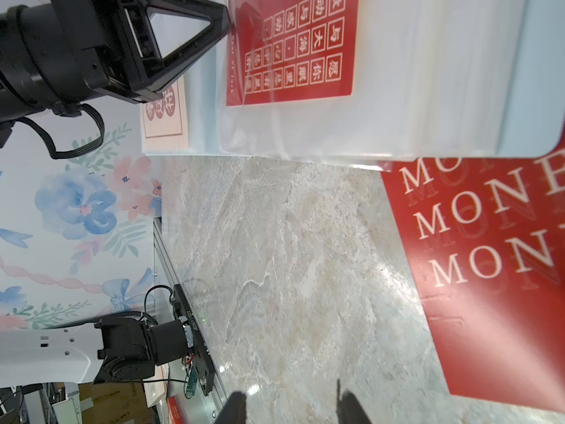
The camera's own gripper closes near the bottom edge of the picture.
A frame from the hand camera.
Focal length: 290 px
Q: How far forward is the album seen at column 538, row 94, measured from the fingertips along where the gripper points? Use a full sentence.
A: The gripper's remaining advance to be level with the album seen at column 538, row 94 is 4.7 cm.
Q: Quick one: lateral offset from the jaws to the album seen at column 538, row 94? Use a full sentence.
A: The left/right gap between the gripper fingers and the album seen at column 538, row 94 measures 8.1 cm right.
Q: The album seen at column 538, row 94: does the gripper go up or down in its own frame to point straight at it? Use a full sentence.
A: To aim directly at the album seen at column 538, row 94, the end effector must shift, in its own frame, up.
